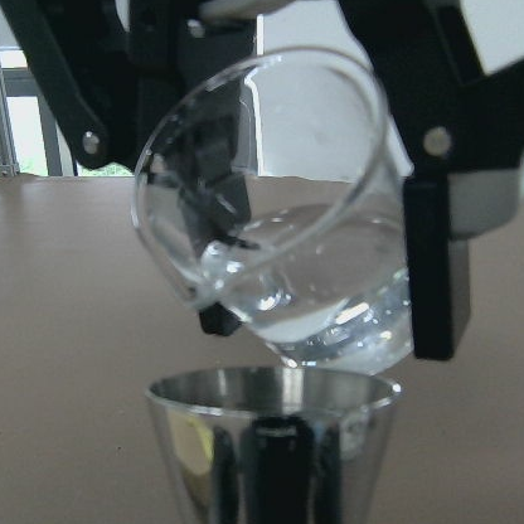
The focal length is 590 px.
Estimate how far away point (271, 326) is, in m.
0.116
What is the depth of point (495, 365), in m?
0.500
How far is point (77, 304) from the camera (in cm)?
63.4
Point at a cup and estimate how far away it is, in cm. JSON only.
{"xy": [272, 451], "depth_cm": 9.1}
